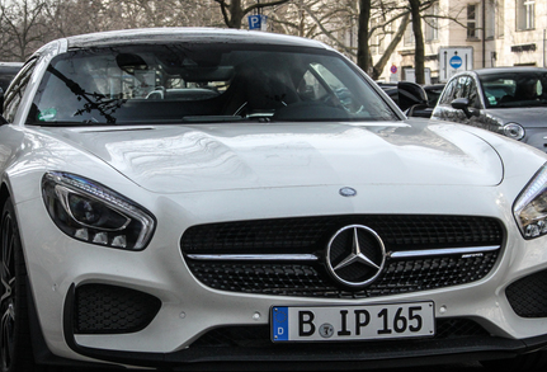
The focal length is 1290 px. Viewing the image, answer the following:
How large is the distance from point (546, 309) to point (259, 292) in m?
1.11

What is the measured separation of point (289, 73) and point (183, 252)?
1936 millimetres

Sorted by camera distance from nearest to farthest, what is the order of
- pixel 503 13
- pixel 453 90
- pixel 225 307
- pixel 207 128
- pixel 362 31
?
1. pixel 225 307
2. pixel 207 128
3. pixel 453 90
4. pixel 362 31
5. pixel 503 13

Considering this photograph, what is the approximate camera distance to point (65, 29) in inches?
3073

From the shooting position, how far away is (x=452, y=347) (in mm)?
4459

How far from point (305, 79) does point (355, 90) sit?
30cm

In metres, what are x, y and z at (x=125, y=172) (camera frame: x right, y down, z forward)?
(-0.52, -0.05, 4.54)

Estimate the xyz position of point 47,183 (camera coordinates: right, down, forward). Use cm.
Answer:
(-80, -1, 455)

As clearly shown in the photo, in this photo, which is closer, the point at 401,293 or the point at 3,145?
the point at 401,293

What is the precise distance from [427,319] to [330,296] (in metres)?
0.35

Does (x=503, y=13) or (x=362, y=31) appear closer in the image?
(x=362, y=31)

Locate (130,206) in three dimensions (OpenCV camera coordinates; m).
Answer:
(-0.48, 0.07, 4.35)

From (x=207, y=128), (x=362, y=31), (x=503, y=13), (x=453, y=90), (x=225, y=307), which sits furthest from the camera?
(x=503, y=13)

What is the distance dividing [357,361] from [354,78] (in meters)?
2.24

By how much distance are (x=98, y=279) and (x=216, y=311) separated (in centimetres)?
41

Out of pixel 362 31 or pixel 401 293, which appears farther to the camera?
pixel 362 31

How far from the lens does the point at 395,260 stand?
14.5 ft

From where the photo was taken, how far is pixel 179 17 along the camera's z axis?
191 ft

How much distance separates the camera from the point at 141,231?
432cm

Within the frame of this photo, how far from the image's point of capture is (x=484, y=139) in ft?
17.4

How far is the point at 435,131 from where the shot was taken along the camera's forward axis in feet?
18.2

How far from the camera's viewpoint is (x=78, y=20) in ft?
247

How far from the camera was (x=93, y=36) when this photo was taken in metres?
6.49
